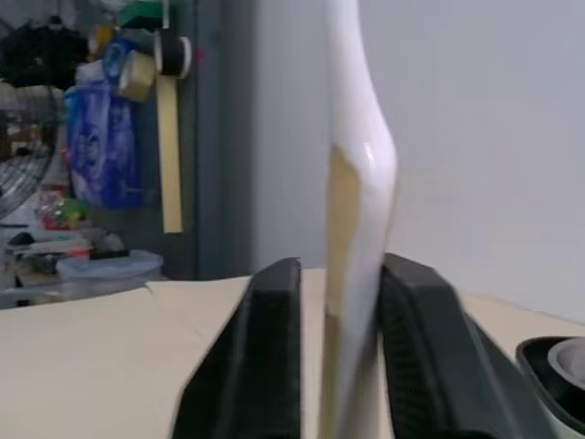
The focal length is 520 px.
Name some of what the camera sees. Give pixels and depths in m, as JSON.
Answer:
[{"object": "toothbrush", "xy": [353, 260], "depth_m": 0.084}]

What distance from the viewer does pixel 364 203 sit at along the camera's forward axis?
83 millimetres

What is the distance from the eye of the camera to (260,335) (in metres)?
0.068

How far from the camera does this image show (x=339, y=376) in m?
0.089

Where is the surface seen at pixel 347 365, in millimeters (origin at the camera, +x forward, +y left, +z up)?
(88, -9, -25)

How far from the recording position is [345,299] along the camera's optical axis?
86 mm

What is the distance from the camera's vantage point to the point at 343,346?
0.088 meters

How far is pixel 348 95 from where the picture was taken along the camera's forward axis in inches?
3.44

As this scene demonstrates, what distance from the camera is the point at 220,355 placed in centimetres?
6.9

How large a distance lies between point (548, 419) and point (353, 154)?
4.7cm

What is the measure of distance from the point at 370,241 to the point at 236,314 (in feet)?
0.083

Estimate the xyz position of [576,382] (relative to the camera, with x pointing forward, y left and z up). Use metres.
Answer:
(0.330, -0.189, -0.109)

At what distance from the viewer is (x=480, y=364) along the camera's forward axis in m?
0.063
